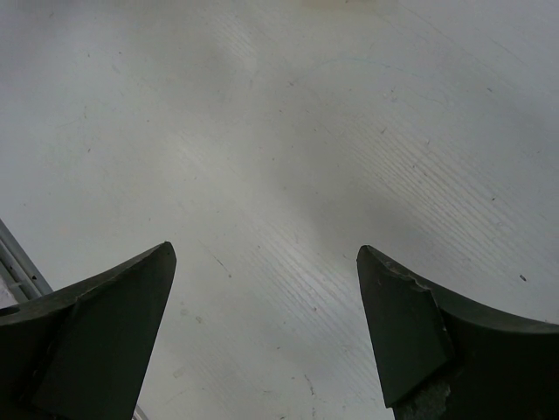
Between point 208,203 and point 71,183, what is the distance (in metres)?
0.155

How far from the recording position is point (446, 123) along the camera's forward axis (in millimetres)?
222

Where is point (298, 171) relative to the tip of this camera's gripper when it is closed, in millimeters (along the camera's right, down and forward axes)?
(20, -49, 105)

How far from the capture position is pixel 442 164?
0.731ft

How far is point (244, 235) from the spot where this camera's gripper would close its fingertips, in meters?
0.122

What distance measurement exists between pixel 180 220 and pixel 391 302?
21.9 centimetres

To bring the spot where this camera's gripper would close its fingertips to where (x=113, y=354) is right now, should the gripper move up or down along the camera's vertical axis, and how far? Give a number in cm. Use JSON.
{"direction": "down", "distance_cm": 2.3}

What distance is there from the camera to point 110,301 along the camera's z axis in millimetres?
94

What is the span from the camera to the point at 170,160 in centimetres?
29.2

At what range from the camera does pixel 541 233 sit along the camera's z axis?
20.5 centimetres

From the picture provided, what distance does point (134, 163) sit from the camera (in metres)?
0.305

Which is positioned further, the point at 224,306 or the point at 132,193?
the point at 132,193

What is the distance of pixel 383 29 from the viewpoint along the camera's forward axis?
0.234 meters

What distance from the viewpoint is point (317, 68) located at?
0.249 m

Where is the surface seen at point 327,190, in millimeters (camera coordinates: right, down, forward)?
(35, -18, 248)

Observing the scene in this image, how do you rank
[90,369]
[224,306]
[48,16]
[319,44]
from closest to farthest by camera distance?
[90,369] < [319,44] < [224,306] < [48,16]

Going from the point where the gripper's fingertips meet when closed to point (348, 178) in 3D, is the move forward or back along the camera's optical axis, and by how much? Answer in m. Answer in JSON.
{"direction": "forward", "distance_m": 0.093}

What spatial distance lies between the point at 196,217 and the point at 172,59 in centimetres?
13.7

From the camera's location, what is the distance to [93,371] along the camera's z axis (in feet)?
0.281

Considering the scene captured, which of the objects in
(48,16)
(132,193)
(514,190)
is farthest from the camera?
(48,16)

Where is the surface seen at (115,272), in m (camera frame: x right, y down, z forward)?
(-0.052, 0.018, 0.107)

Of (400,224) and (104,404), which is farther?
(400,224)

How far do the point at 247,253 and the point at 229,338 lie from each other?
7.1cm

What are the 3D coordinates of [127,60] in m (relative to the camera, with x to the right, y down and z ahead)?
(-0.138, -0.139, 0.306)

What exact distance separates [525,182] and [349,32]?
6.01 inches

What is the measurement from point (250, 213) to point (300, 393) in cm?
14.1

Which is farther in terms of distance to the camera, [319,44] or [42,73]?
[42,73]
